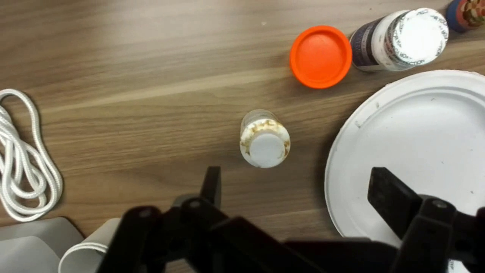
(1) If the camera pans left, does the plate near (413, 131) leave the frame later or earlier than whatever is at the centre right now?
Solution: earlier
(2) Taking the top-left corner as the origin, which would have the maximum y pixel coordinate, the small white bottle near (265, 135) or the orange lid?
Solution: the small white bottle
(3) If this photo were cropped to just its right half, would most of the orange lid survive the crop?
Solution: yes
